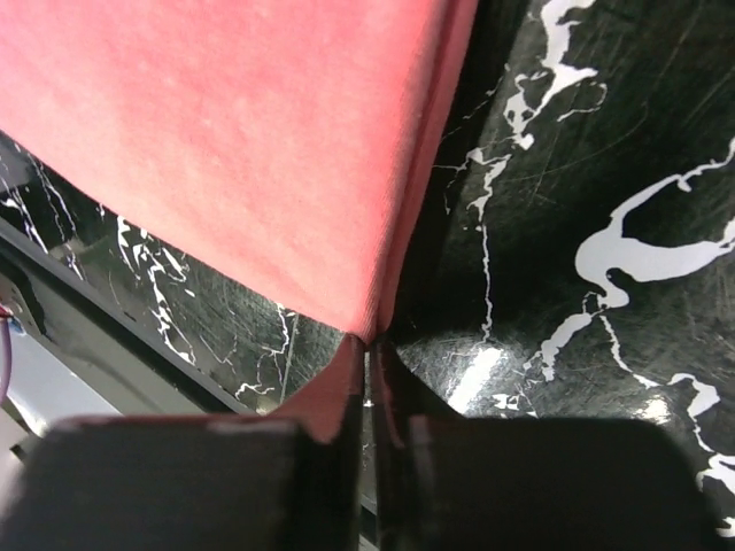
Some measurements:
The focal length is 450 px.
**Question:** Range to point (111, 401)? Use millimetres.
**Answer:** 375 millimetres

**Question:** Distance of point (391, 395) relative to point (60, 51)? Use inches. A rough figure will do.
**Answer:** 7 inches

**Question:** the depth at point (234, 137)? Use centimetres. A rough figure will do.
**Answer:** 13 centimetres

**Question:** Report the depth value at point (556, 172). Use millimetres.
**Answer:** 93 millimetres

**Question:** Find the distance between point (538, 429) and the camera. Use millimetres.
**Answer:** 34 millimetres

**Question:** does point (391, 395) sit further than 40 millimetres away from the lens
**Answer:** yes

